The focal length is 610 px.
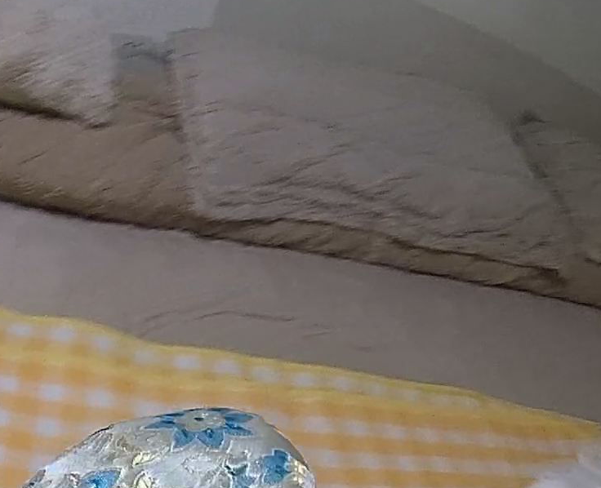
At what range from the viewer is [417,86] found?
3.713 feet

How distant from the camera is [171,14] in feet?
3.476

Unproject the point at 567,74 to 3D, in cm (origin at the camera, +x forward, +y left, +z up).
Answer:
(131.9, -63.7, 42.7)

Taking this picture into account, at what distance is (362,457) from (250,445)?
40.9 cm

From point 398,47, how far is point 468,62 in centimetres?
16.8

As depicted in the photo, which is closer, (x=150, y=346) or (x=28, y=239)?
(x=150, y=346)

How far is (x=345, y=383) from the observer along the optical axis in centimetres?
58.8

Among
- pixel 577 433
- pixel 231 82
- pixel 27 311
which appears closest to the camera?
pixel 27 311

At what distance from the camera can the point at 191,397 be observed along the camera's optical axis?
49.8cm

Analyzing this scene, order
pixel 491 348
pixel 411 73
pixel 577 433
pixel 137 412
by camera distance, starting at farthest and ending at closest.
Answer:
pixel 411 73 → pixel 491 348 → pixel 577 433 → pixel 137 412

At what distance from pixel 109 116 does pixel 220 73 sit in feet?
0.647

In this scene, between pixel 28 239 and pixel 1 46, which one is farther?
pixel 1 46

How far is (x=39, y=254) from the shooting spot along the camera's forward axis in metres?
0.628

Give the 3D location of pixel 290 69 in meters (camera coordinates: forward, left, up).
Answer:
(0.986, 0.008, 0.290)

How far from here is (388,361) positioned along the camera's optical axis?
66.3 centimetres

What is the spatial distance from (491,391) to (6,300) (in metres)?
0.539

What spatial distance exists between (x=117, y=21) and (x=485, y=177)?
69.4 cm

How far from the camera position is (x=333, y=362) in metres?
0.626

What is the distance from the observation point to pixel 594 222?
1.113 meters

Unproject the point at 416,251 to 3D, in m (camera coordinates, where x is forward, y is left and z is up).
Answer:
(0.930, -0.178, -0.007)

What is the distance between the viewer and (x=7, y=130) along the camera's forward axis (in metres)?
0.716

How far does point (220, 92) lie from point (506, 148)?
54.7 centimetres
